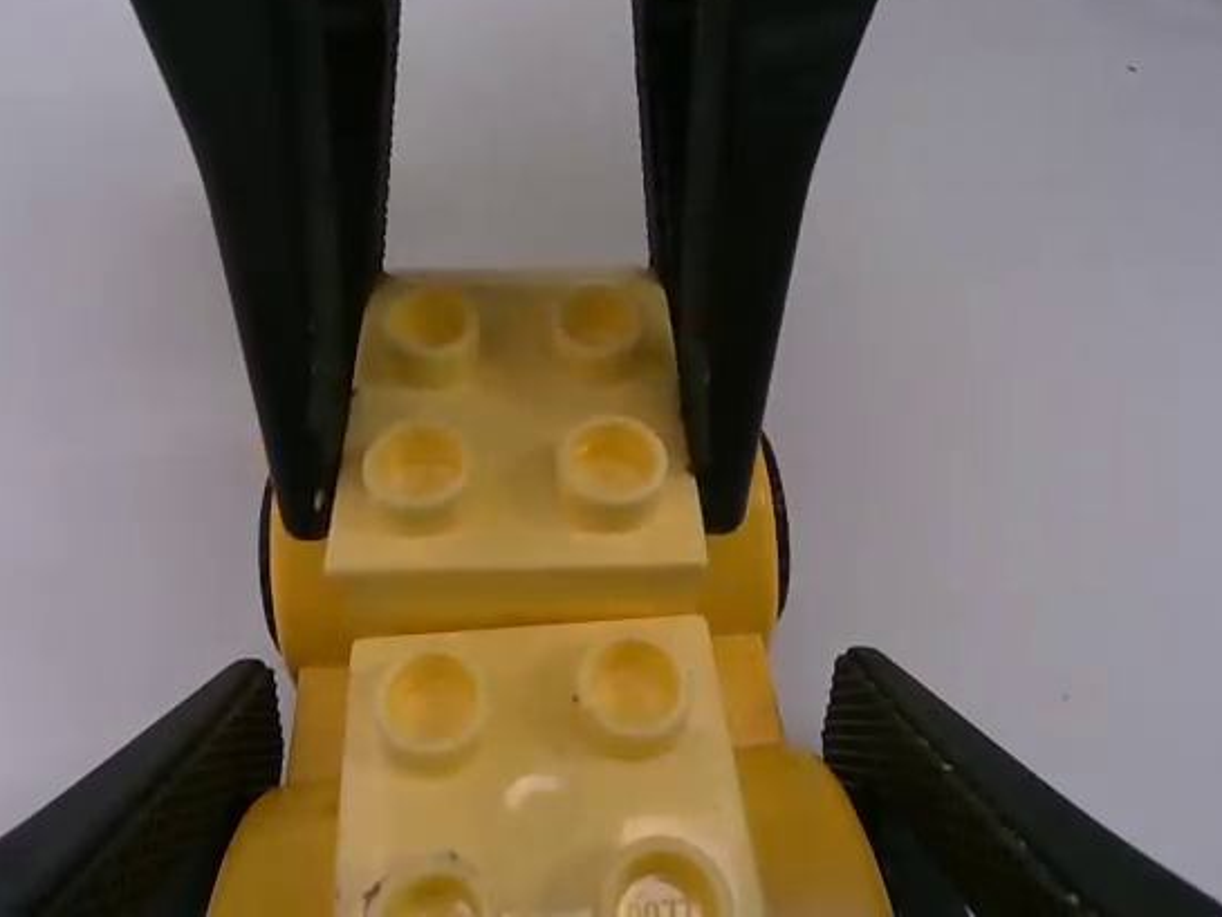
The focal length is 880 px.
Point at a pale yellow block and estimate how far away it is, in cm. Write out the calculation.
Position in the image: (492, 788)
Endpoints: (344, 766), (734, 766)
Size in the image = 734 - 344 = 390 px
True size ≈ 3.0 cm
Depth = focal length × true size / size in the image = 880 × 3.0 / 390 = 6.8 cm
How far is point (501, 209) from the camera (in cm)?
18.0
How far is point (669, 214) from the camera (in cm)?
9.6
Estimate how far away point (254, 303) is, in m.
0.072
